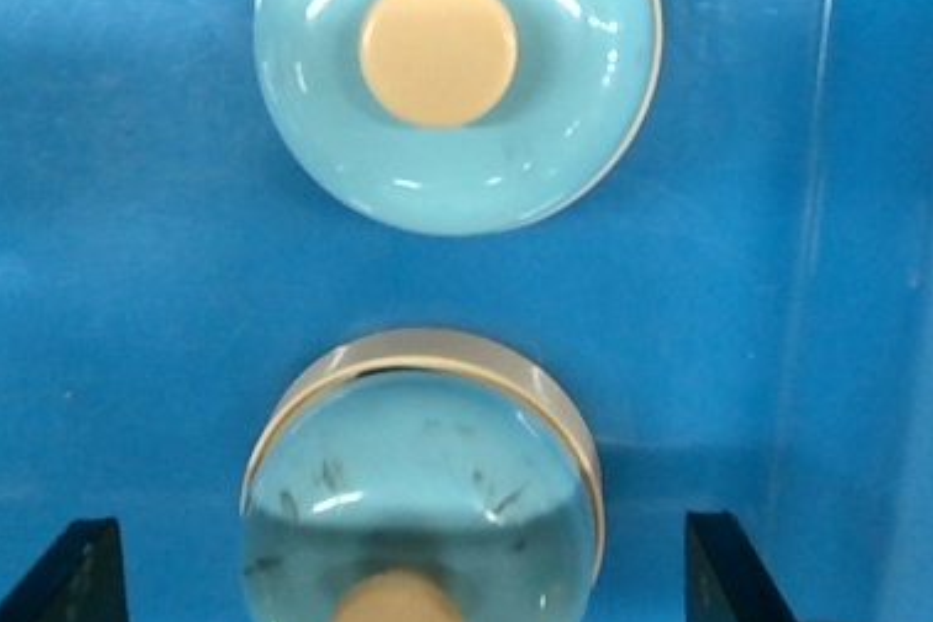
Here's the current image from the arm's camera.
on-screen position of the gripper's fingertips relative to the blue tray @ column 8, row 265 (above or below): below
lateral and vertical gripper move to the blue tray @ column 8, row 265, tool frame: 74 mm left, 43 mm up
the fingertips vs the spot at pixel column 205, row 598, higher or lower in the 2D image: higher
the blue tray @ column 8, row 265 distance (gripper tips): 87 mm
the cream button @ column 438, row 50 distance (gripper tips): 89 mm
